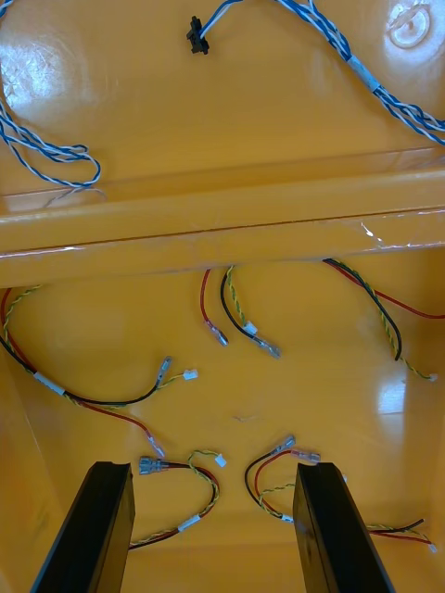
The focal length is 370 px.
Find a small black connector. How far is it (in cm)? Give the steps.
Position in the image: (198, 44)
Endpoints: (191, 21), (201, 52)
Size in pixels = sqrt((201 - 191)^2 + (52 - 21)^2) = 33 px
Real size: about 1.4 cm
Distance = focal length * real size / size in pixels = 370 * 1.4 / 33 = 15.7 cm
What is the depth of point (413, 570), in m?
0.29
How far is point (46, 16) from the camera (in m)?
0.17
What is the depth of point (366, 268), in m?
0.22
